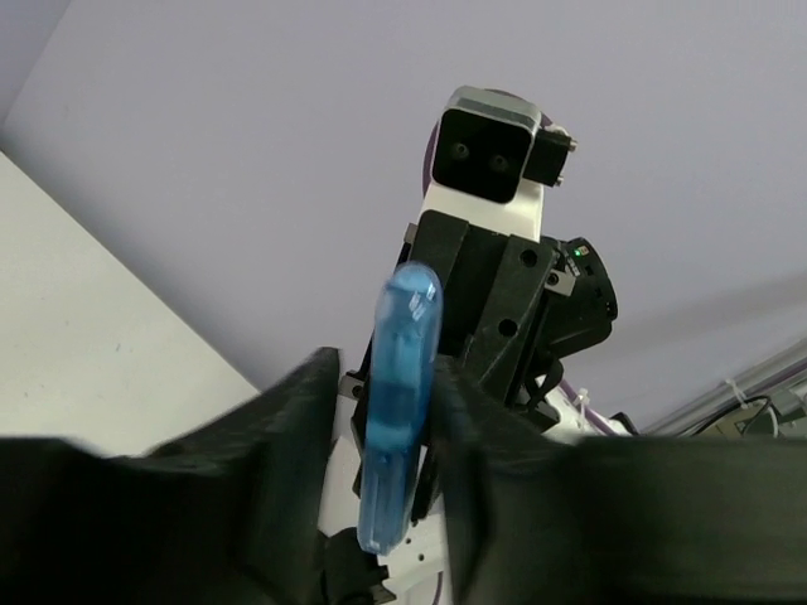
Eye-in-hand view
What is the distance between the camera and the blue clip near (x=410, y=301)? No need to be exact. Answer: Somewhere near 10 centimetres.
